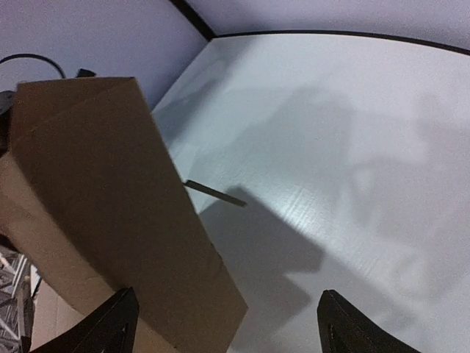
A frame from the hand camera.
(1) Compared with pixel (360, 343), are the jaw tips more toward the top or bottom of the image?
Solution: The jaw tips are closer to the top edge than pixel (360, 343).
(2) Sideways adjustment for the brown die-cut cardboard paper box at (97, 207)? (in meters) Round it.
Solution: Just about 0.05 meters to the left.
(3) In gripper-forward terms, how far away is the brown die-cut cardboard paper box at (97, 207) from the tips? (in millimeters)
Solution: Close to 13 millimeters.
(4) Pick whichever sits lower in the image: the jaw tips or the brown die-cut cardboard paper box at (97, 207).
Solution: The jaw tips are lower in the image.
